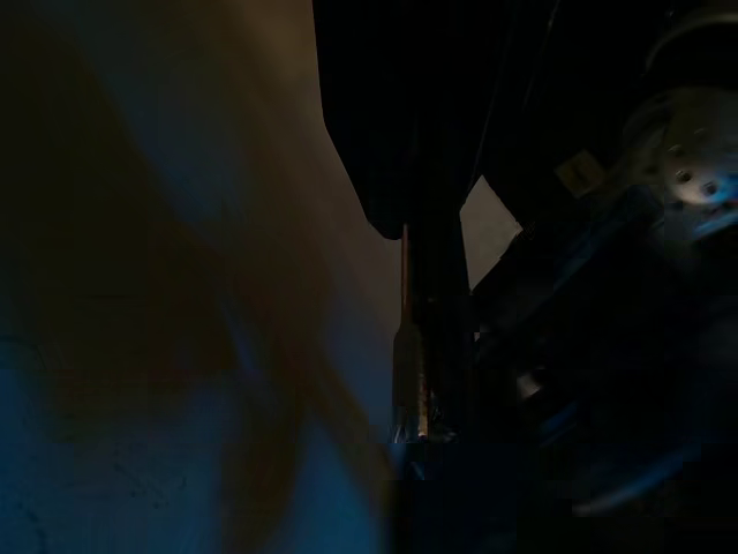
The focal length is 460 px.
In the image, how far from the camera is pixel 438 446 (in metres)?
0.047

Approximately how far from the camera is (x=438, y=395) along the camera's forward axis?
0.188ft

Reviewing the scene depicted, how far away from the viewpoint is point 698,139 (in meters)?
0.184

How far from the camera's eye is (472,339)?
62mm

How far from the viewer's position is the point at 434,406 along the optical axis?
57 millimetres

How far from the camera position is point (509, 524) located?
0.137 feet

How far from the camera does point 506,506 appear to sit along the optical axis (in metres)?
0.043

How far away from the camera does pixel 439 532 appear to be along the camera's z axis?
43 millimetres

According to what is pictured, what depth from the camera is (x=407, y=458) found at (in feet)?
0.152
